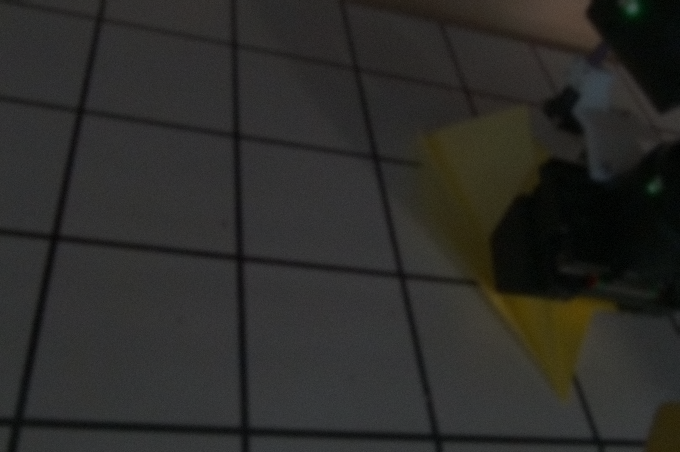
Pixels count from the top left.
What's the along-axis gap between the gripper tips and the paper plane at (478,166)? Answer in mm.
343

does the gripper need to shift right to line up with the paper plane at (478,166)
Yes

